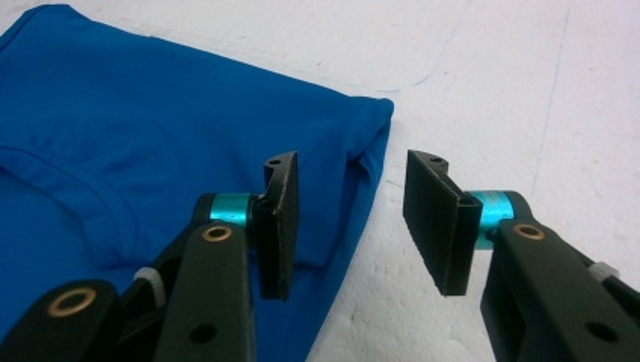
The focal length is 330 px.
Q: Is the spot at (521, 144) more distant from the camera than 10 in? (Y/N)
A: N
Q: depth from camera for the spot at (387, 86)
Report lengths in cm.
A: 21.3
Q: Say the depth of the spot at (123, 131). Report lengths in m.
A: 0.200
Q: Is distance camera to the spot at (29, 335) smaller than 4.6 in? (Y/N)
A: Y
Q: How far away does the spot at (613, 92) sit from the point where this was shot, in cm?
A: 19.4
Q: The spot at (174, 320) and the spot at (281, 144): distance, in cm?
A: 13.7
